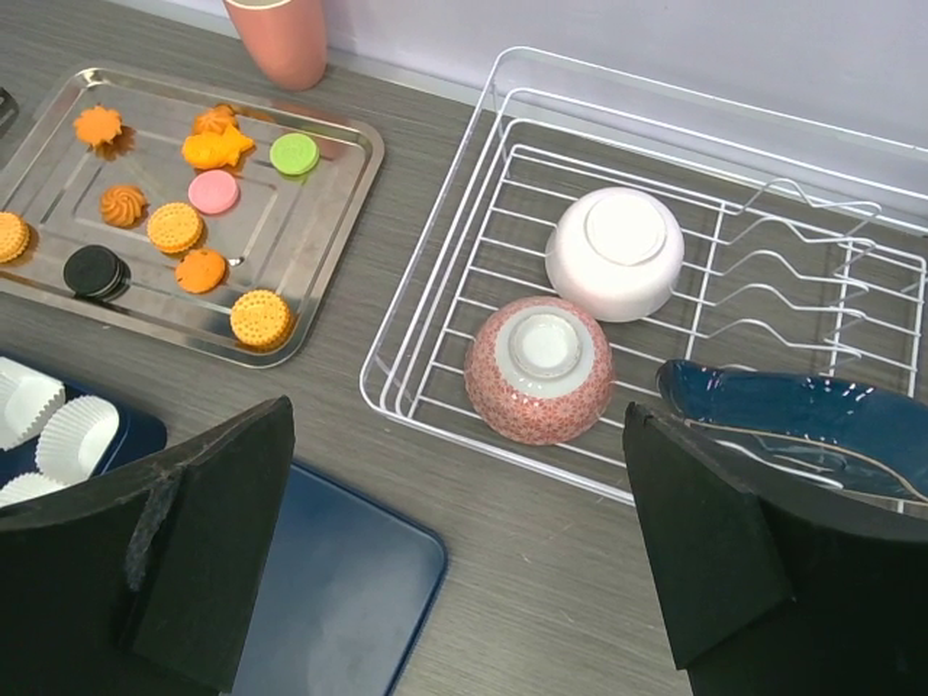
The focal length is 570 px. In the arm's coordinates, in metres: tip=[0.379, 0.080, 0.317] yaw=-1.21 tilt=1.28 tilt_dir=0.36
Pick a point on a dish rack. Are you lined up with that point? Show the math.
Dish rack: at (748, 303)
Where the gripper would land if it went straight down: (464, 527)
Offset right in the picture ≈ 0.240 m
Offset up in the picture ≈ 0.180 m
Picture right, in the arm's axes = (cos(yaw), sin(yaw)) = (cos(-1.21), sin(-1.21)) = (0.353, -0.936)
Picture up, in the arm's axes = (-sin(yaw), cos(yaw)) = (0.936, 0.353)
Move = offset right × picture right + offset up × picture up = 0.240 × (0.353, -0.936) + 0.180 × (0.936, 0.353) = (0.253, -0.161) m
New position = tip + move = (0.379, 0.080) + (0.253, -0.161) = (0.632, -0.081) m
Length of the move = √(0.253² + (-0.161)²) = 0.300 m
Lined up (within 0.02 m)? 0.300 ≥ 0.02, so no
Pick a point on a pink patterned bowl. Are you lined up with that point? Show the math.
Pink patterned bowl: at (540, 377)
Where the gripper would land if it went straight down: (464, 527)
Offset right in the picture ≈ 0.052 m
Offset up in the picture ≈ 0.090 m
Picture right, in the arm's axes = (cos(yaw), sin(yaw)) = (cos(-1.21), sin(-1.21)) = (0.353, -0.936)
Picture up, in the arm's axes = (-sin(yaw), cos(yaw)) = (0.936, 0.353)
Move = offset right × picture right + offset up × picture up = 0.052 × (0.353, -0.936) + 0.090 × (0.936, 0.353) = (0.103, -0.017) m
New position = tip + move = (0.379, 0.080) + (0.103, -0.017) = (0.482, 0.063) m
Length of the move = √(0.103² + (-0.017)²) = 0.104 m
Lined up (within 0.02 m)? 0.104 ≥ 0.02, so no
